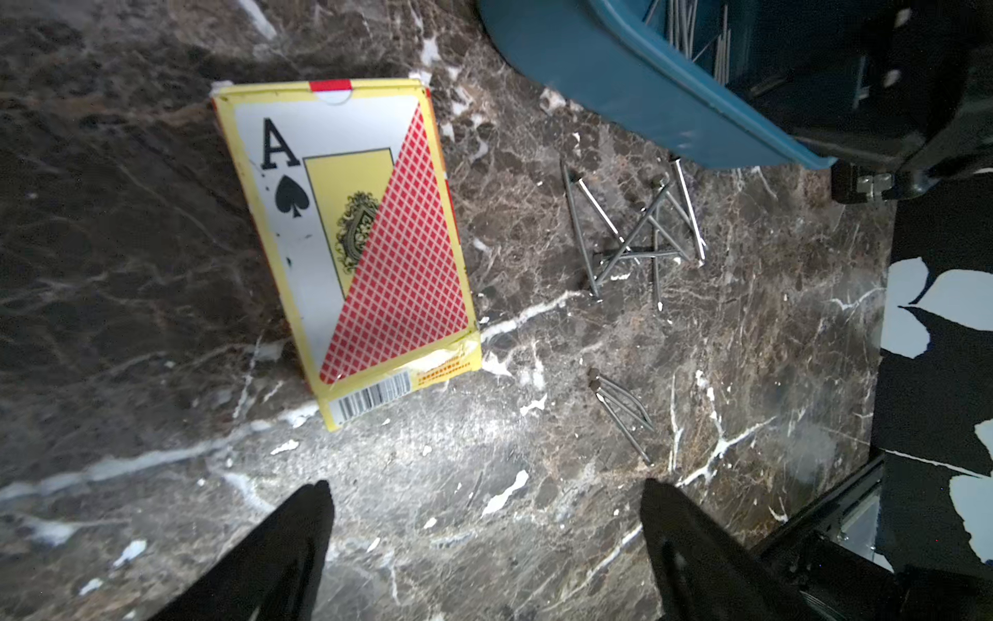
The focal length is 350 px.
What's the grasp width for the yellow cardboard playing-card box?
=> 6.4 cm
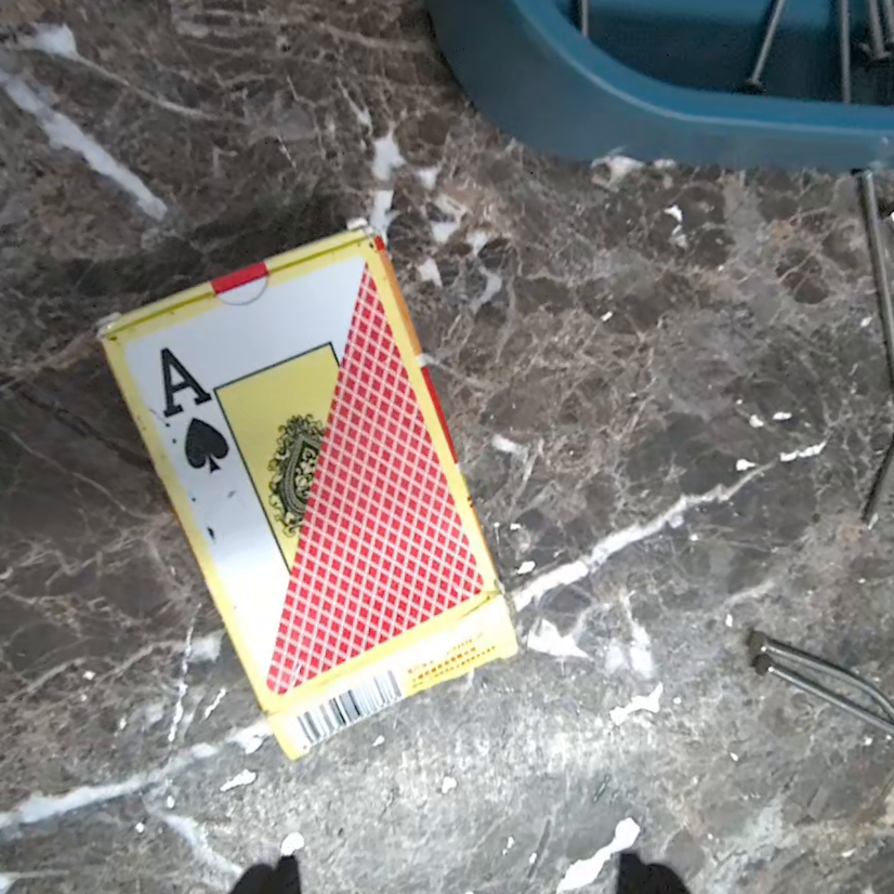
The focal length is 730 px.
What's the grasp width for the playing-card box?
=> 6.4 cm
